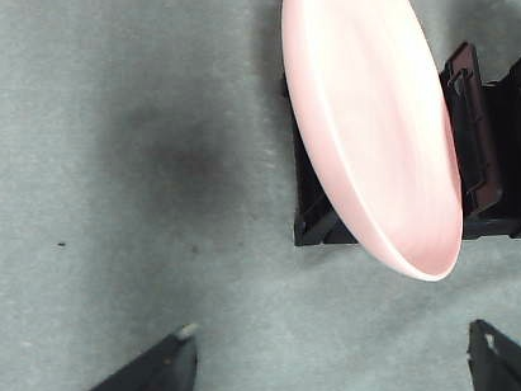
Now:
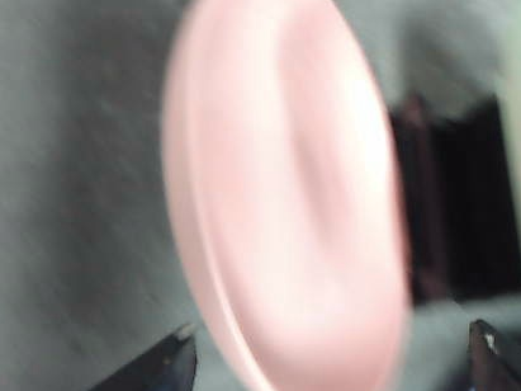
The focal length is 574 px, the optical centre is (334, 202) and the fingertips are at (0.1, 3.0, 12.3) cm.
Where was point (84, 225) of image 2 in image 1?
[199, 158]
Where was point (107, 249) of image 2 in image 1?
[217, 177]
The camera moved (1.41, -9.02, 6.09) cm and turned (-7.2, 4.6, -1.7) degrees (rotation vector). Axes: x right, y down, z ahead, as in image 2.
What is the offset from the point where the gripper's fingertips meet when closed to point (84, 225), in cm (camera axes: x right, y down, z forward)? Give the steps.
In image 1: (199, 158)
Lens distortion: small
With the camera's turn undone = (199, 158) rotated by (7.2, -4.6, 1.7) degrees = (149, 78)
Shift in y = 78 - 225 = -147 px
Pixels from centre = 78 - 202 = -124 px
Depth = (focal length * move down - pixels from centre * move ahead) / shift = (574 * (-9.02) - (-124) * 6.09) / (-147) = (-5177.48 - (-755.16)) / (-147) = -4422.32 / (-147) = 30.1 cm
Right of the camera = (x - centre x) * depth / focal length = (84 - 334) * 30.1 / 574 = -13.1 cm
Down from the camera = (y - centre y) * depth / focal length = (225 - 202) * 30.1 / 574 = 1.2 cm
Offset = (right, down, depth) - fingertips = (-13.1, 1.2, 30.1) - (0.1, 3.0, 12.3) = (-13.2, -1.8, 17.8) cm
Between the fingers? no
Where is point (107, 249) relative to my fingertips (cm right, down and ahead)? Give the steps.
In image 1: (217, 177)
Lens distortion: small
With the camera's turn undone = (217, 177) rotated by (7.2, -4.6, 1.7) degrees = (168, 98)
Shift in y = 98 - 249 = -151 px
Pixels from centre = 98 - 202 = -104 px
Depth = (focal length * move down - pixels from centre * move ahead) / shift = (574 * (-9.02) - (-104) * 6.09) / (-151) = (-5177.48 - (-633.36)) / (-151) = -4544.12 / (-151) = 30.1 cm
Right of the camera = (x - centre x) * depth / focal length = (107 - 334) * 30.1 / 574 = -11.9 cm
Down from the camera = (y - centre y) * depth / focal length = (249 - 202) * 30.1 / 574 = 2.5 cm
Offset = (right, down, depth) - fingertips = (-11.9, 2.5, 30.1) - (0.1, 3.0, 12.3) = (-12.0, -0.5, 17.8) cm
Between the fingers? no
